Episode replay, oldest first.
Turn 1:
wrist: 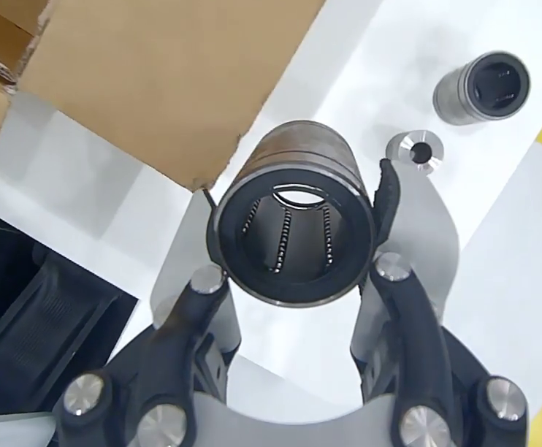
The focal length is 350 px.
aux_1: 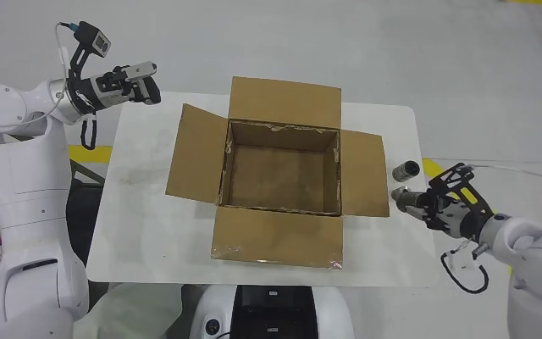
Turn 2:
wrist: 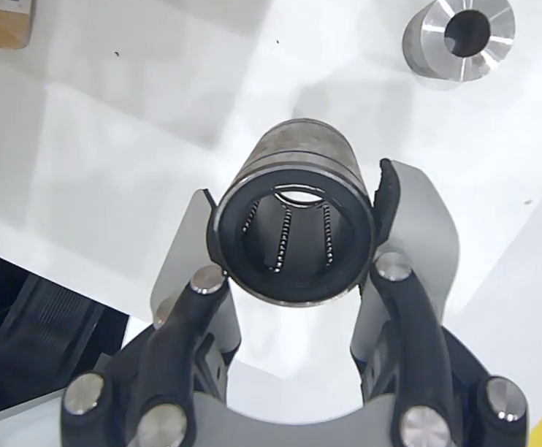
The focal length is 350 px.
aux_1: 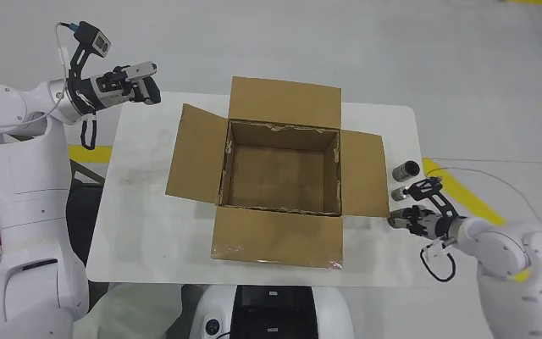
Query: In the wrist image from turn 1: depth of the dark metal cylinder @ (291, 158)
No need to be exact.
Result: 10cm
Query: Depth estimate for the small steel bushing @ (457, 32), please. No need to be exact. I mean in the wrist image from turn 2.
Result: 13cm
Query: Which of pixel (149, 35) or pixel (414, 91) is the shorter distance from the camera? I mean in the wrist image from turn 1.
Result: Pixel (149, 35)
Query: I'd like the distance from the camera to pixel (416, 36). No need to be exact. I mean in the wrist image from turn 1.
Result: 30cm
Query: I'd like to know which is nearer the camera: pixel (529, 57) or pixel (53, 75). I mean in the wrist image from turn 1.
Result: Pixel (53, 75)
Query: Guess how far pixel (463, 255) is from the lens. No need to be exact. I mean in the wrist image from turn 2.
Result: 21cm
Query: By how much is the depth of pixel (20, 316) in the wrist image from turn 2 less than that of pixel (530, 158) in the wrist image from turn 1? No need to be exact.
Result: 18cm
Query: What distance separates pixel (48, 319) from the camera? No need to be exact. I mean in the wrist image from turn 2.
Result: 67cm
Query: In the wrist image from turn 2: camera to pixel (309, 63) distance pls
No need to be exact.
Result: 19cm
